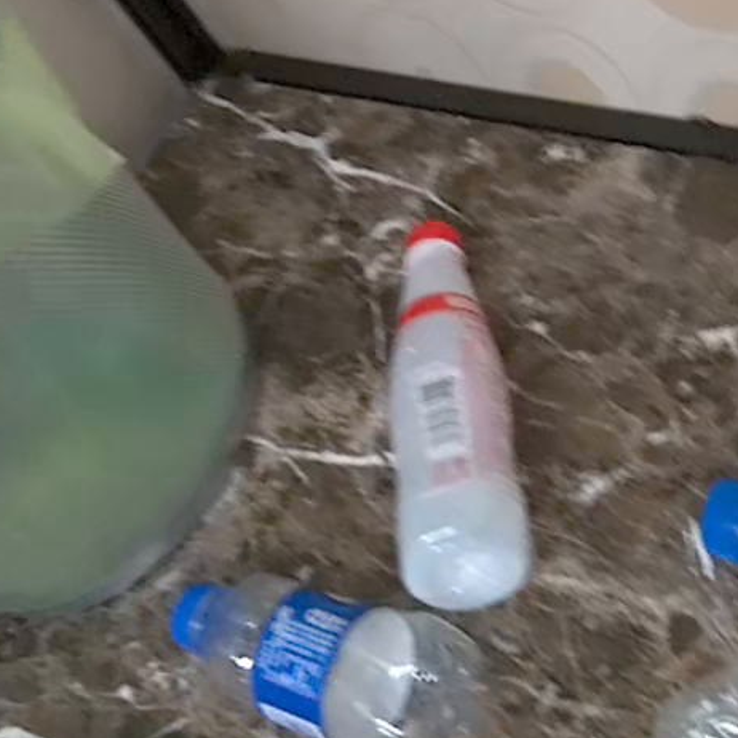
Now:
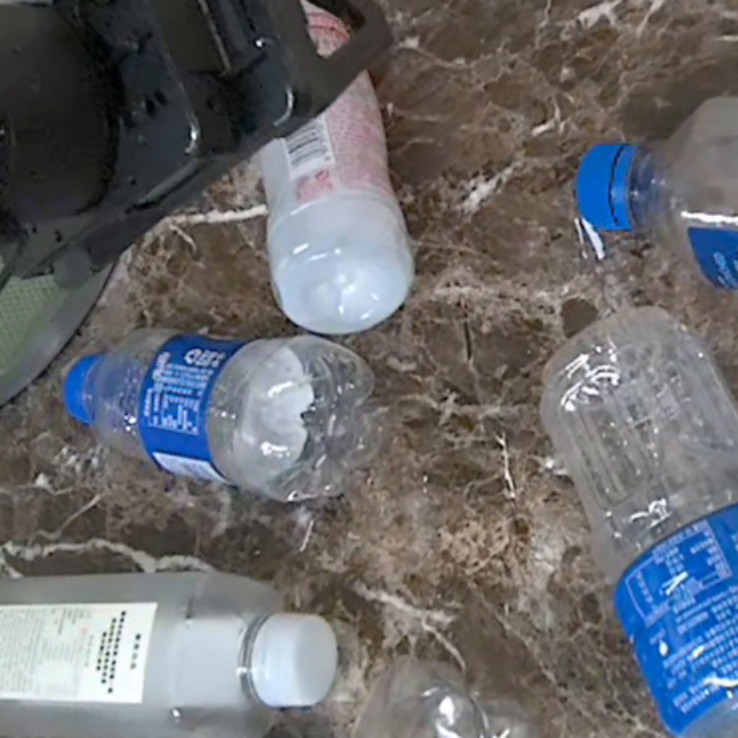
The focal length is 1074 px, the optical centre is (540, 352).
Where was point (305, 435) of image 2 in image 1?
[419, 718]
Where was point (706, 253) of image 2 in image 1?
out of view
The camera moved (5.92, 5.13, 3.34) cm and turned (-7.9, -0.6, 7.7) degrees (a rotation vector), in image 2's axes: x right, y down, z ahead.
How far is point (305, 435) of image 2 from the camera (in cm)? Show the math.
Same point in image 1: (419, 718)
Lens distortion: small, but non-square pixels can throw off triangulation
Depth by eye ≈ 40.1 cm
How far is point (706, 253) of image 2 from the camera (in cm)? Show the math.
Same point in image 1: out of view, so can't triangulate
Depth by eye ≈ 36.5 cm
